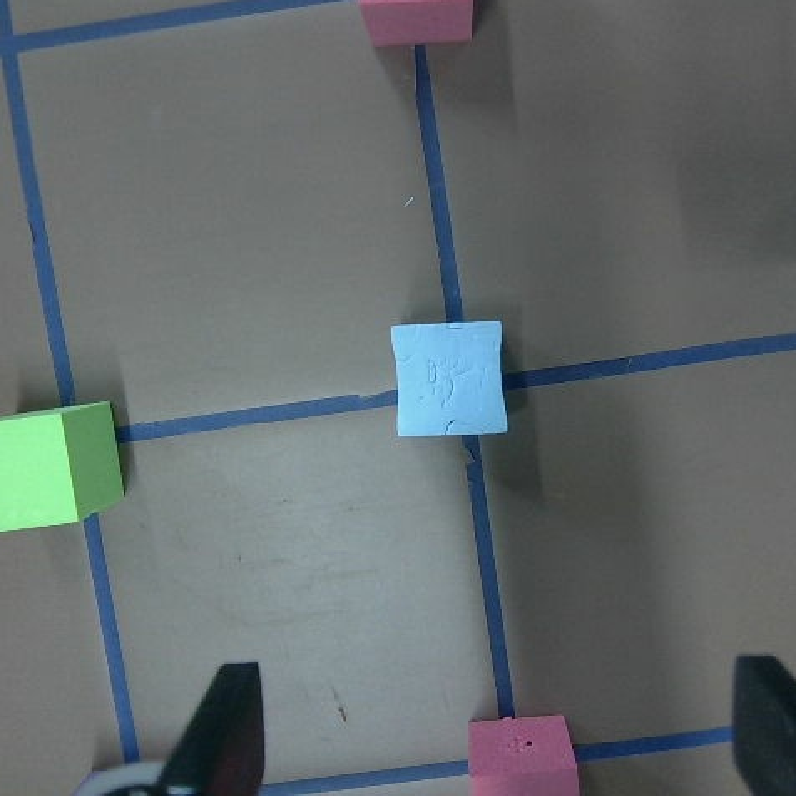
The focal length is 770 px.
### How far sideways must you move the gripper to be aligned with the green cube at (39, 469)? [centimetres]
The side offset from the fingertips to the green cube at (39, 469) works out to 23.0 cm left.

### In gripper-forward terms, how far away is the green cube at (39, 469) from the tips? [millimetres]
The along-axis distance from the fingertips to the green cube at (39, 469) works out to 267 mm.

